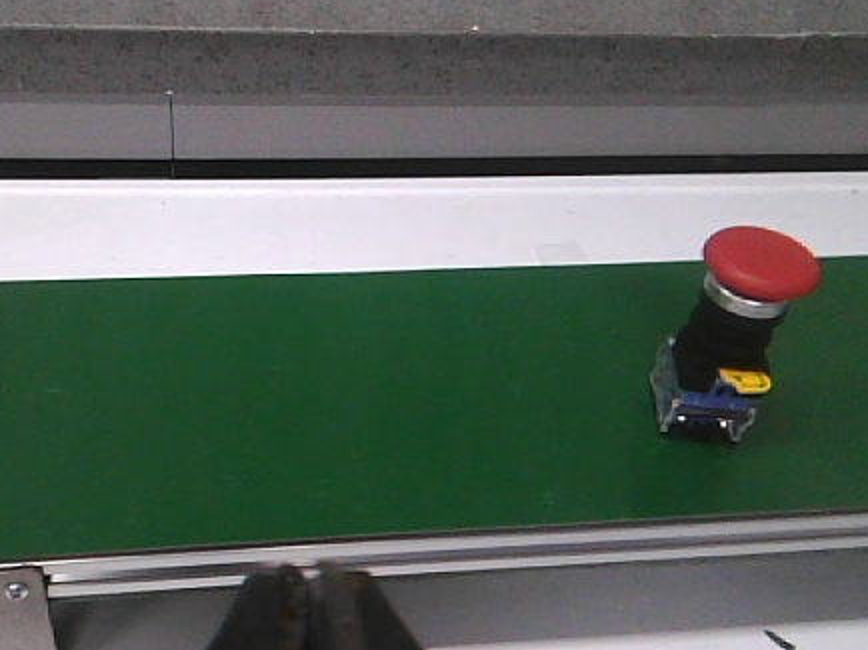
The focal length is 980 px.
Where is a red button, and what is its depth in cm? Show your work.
Location: (759, 265)
Opposite edges: (709, 264), (819, 264)
Size in the image = 819 - 709 = 110 px
True size: about 3.7 cm
Distance = focal length * true size / size in the image = 980 * 3.7 / 110 = 33.0 cm
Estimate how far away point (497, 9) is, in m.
0.580
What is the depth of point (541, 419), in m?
0.375
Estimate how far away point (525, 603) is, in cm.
39.8
